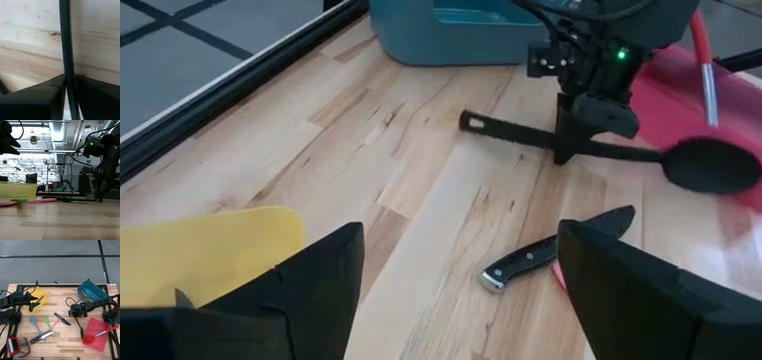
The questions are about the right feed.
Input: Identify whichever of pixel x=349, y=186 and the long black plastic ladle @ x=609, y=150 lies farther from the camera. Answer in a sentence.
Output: The long black plastic ladle @ x=609, y=150, it's more distant.
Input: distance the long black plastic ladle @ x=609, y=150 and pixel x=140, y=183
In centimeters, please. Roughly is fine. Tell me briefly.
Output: roughly 49 cm
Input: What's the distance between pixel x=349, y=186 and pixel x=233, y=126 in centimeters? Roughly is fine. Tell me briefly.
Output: Somewhere around 14 cm.
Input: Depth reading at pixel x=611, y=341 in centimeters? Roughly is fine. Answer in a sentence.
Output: Its depth is about 8 cm.
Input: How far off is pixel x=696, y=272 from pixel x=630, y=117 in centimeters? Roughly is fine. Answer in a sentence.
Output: My estimate is 18 cm.
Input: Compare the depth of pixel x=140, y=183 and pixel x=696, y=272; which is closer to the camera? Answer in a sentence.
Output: Pixel x=140, y=183 is closest.
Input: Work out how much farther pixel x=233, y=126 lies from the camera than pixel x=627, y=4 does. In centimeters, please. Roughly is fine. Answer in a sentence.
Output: Pixel x=233, y=126 is 6 cm farther back.
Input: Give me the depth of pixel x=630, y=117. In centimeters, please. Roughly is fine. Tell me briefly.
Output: Roughly 35 cm from the viewpoint.
